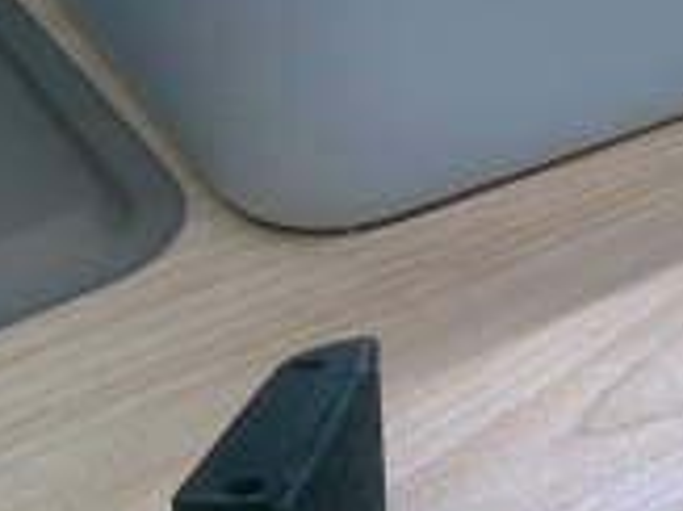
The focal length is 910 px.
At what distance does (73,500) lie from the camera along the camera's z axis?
15.8 centimetres

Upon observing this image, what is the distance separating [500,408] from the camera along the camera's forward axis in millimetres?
166

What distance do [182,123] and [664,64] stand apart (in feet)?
0.382

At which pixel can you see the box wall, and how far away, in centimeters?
(546,27), 20.1 centimeters

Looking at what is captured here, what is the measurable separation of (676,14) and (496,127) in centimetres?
5.3

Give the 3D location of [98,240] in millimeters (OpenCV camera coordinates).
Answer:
(-50, -2, 208)

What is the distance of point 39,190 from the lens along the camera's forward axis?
221mm

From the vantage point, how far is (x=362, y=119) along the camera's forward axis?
197mm

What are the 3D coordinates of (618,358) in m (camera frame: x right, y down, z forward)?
(0.055, 0.020, 0.173)

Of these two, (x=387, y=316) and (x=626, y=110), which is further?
(x=626, y=110)

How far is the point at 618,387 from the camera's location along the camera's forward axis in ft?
0.550

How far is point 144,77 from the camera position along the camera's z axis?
22.2 centimetres

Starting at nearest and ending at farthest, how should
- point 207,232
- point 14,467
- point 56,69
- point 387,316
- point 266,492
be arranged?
point 266,492 < point 14,467 < point 387,316 < point 207,232 < point 56,69

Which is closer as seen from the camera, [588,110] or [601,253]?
[601,253]

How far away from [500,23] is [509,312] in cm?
6.1

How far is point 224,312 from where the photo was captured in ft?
0.627

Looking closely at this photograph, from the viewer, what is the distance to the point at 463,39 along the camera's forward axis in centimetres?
19.5

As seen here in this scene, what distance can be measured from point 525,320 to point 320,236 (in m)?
0.051
